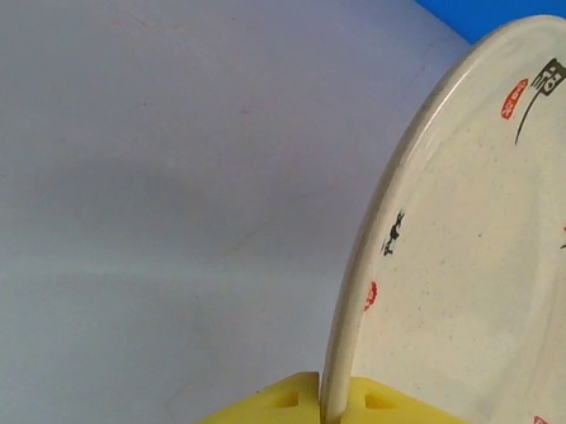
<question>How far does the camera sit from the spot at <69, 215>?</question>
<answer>About 16.6 cm</answer>
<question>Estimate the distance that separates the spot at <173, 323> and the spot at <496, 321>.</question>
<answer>About 11.3 cm</answer>
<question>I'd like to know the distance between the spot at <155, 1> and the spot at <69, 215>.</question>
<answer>About 8.3 cm</answer>
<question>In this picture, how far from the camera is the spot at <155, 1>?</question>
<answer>About 18.6 cm</answer>
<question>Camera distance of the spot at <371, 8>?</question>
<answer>About 27.0 cm</answer>
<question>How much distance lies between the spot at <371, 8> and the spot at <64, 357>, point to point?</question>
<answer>About 22.3 cm</answer>
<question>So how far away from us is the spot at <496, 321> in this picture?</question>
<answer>About 14.7 cm</answer>
